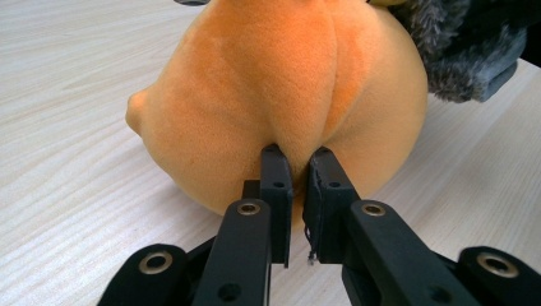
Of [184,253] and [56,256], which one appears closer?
[184,253]

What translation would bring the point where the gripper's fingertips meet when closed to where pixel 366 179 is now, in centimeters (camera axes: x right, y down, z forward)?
(3.2, 0.4, 0.6)

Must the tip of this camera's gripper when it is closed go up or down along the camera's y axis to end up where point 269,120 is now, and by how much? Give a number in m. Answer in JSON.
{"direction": "up", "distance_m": 0.019}

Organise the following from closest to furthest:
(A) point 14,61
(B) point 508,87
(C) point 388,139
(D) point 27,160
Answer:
(C) point 388,139
(D) point 27,160
(A) point 14,61
(B) point 508,87

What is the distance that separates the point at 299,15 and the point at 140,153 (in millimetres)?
145

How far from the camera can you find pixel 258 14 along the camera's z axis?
3.41 inches

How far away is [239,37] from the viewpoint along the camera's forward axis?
89mm

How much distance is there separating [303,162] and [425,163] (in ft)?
0.515

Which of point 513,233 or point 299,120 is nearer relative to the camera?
point 299,120

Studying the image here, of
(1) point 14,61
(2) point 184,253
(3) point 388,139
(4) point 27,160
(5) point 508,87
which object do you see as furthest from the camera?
(5) point 508,87

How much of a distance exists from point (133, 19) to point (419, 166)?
30.4 cm

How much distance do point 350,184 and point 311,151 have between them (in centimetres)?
2.1

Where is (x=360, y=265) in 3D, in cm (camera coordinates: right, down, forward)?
(2.2, 2.8, 6.9)

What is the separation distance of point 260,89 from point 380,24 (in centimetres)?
4.9

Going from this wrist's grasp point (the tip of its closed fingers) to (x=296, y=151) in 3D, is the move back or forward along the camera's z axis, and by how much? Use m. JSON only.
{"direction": "back", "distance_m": 0.020}

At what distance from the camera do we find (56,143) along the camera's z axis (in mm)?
183

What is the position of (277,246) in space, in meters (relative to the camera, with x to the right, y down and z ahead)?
(0.002, 0.027, 0.081)

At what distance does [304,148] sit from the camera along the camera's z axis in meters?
0.094

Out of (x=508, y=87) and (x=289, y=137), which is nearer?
(x=289, y=137)

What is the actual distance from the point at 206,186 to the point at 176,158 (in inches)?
0.63

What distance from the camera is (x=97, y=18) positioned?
0.915 ft

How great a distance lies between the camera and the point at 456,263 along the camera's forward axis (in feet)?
0.199

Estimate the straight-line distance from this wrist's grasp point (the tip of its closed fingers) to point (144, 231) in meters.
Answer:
0.098

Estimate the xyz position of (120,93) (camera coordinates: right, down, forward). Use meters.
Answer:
(-0.119, -0.047, 0.218)

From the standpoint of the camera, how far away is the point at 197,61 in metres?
0.095

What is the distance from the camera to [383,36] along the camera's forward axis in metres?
0.095

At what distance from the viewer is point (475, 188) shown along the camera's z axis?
20.1 cm
